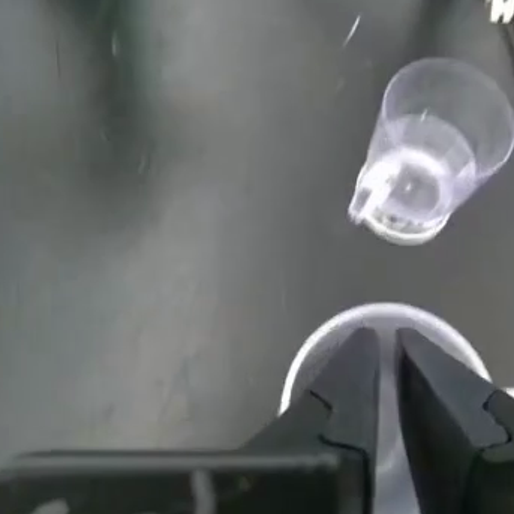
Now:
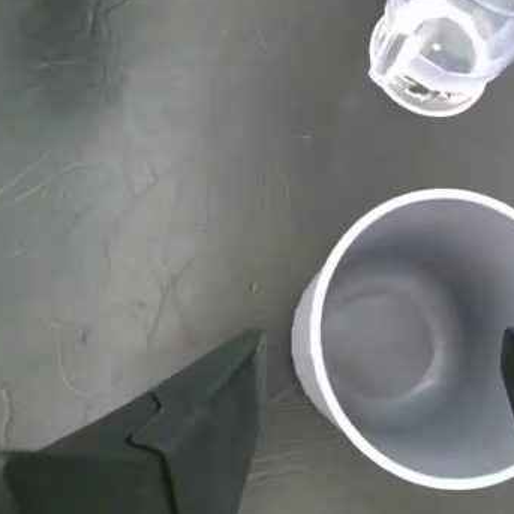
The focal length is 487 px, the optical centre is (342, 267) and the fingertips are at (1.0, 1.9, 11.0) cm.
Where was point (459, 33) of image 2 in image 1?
[427, 177]
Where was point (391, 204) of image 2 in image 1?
[346, 315]
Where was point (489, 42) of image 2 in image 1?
[450, 184]
